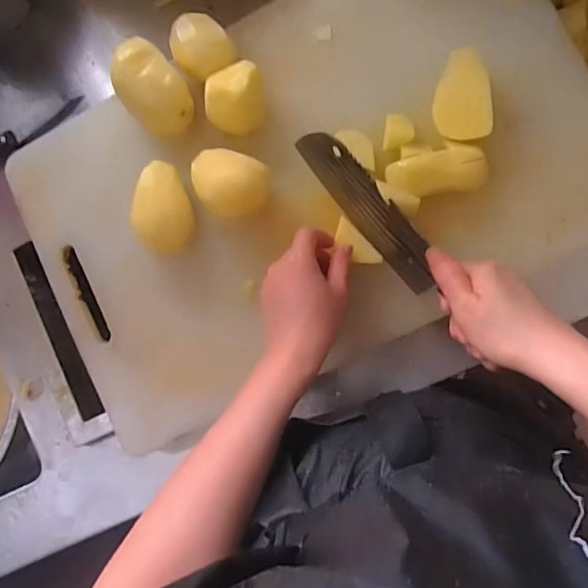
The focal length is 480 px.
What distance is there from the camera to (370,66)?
0.450 m

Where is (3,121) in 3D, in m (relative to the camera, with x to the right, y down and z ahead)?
(-0.323, -0.192, 0.537)

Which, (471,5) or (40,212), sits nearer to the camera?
(471,5)

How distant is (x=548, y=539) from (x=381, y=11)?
1.476 feet

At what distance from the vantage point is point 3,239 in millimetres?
542

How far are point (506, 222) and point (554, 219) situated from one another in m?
0.042

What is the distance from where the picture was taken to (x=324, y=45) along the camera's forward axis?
454 mm

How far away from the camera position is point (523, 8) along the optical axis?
42.3 cm

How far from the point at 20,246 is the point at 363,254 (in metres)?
0.375

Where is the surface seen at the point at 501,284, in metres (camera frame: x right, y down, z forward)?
(0.143, -0.006, 0.332)

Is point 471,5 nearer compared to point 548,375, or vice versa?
point 548,375

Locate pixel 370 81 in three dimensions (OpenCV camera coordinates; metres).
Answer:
(0.071, -0.199, 0.450)

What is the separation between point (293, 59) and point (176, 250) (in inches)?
8.25

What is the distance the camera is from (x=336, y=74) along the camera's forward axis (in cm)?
45.1

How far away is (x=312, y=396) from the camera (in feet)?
1.579

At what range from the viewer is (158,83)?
419 millimetres

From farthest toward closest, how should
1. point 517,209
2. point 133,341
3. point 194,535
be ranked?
1. point 133,341
2. point 517,209
3. point 194,535

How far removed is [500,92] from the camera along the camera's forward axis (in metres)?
0.430

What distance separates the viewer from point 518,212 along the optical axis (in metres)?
0.423

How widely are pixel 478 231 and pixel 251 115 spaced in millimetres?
227

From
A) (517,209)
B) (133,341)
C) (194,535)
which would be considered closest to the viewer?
(194,535)

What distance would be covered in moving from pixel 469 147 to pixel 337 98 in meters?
0.130

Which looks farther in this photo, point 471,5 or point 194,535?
point 471,5
